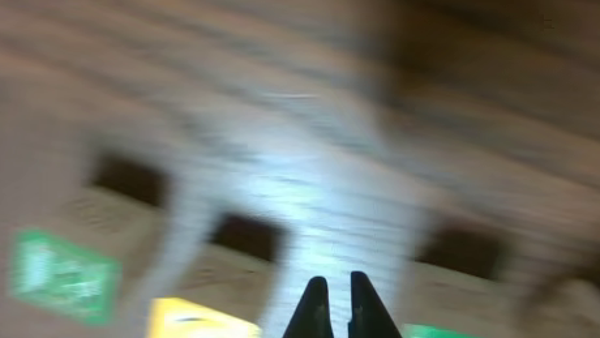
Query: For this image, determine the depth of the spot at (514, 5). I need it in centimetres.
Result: ~10.9 cm
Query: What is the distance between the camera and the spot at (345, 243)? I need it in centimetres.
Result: ~14.6 cm
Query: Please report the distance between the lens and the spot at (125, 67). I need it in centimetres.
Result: ~13.7 cm
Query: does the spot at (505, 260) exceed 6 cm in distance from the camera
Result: Yes
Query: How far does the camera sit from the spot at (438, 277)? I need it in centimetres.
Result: ~13.7 cm
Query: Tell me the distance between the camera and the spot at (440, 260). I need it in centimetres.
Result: ~14.2 cm
